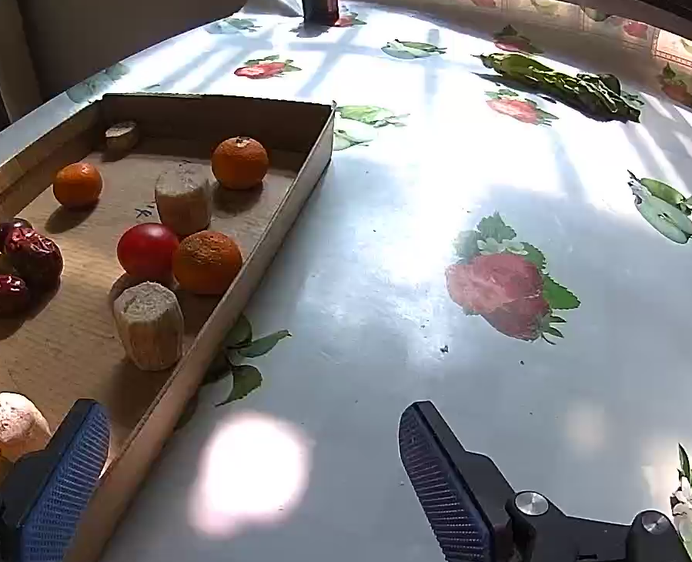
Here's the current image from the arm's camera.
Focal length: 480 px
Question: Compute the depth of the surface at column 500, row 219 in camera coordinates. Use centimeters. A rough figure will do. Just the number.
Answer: 28

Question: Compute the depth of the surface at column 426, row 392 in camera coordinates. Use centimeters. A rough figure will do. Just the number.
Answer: 19

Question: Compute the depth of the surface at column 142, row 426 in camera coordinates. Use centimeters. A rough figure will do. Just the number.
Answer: 13

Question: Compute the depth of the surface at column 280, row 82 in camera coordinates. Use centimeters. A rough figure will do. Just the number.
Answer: 44

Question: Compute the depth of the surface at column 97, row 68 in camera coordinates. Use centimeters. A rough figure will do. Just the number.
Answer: 158

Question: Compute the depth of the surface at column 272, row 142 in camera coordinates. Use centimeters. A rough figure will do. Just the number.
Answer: 32

